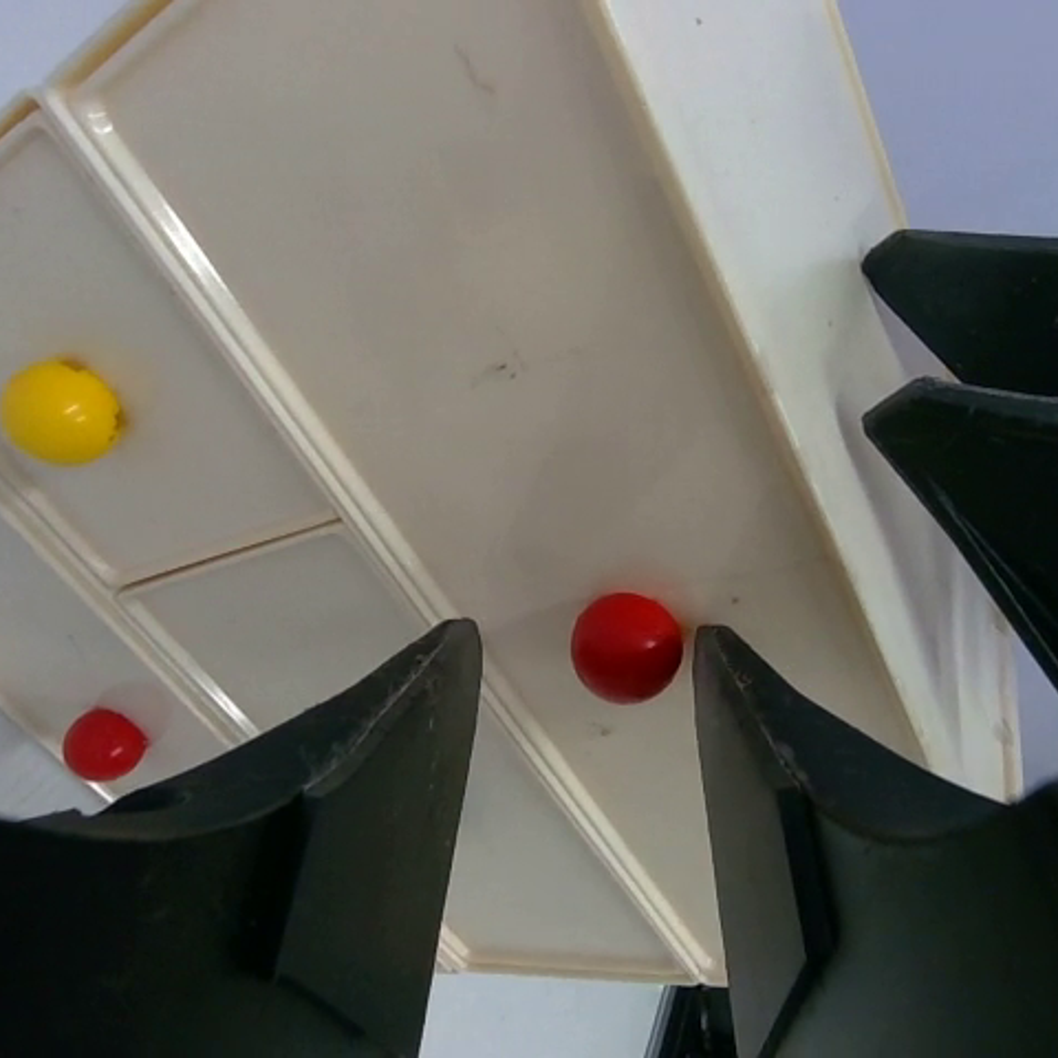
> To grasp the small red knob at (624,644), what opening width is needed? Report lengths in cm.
Somewhere near 1.8 cm.
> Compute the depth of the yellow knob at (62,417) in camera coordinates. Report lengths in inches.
Roughly 5.7 in.
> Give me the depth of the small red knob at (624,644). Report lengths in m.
That's 0.139 m.
